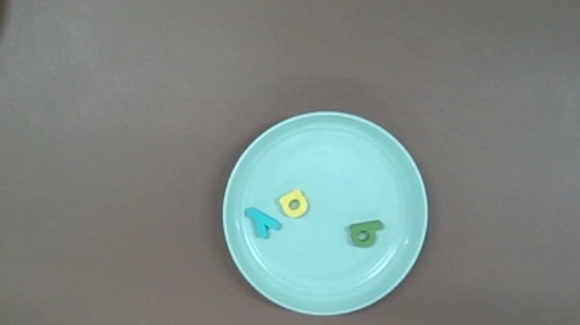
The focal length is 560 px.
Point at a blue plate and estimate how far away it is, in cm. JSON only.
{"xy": [316, 183], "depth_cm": 55.2}
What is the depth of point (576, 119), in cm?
53.9
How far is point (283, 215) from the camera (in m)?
0.56
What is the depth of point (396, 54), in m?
0.54
